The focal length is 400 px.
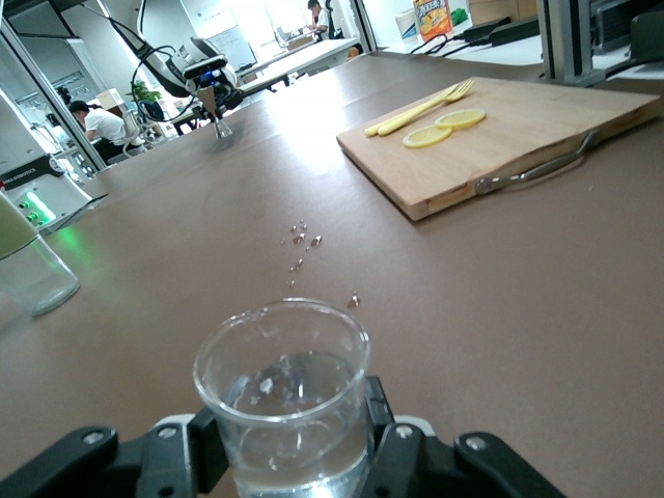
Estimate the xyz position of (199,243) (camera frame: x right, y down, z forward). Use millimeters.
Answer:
(-173, -9, 514)

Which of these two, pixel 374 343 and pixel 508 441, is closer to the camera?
pixel 508 441

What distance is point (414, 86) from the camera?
800 millimetres

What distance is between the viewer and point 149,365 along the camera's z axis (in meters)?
0.32

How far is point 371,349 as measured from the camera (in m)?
0.25

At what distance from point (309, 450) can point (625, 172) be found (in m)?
0.32

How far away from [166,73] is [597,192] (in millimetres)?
996

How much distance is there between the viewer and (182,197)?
0.75 metres

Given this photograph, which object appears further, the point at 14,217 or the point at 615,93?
the point at 14,217

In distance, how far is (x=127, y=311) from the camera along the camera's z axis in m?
0.42

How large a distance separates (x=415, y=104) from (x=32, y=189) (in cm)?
87.6

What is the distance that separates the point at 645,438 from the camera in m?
0.15

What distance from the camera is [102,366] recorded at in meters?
0.35

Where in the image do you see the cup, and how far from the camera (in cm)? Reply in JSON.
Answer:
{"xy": [286, 399], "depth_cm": 14.9}

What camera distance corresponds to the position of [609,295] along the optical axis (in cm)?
21.5

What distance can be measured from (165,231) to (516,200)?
1.612 feet

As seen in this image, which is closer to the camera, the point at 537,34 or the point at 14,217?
the point at 14,217

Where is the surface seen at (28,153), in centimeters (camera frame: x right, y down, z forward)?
(-69.5, -22.2, 90.3)
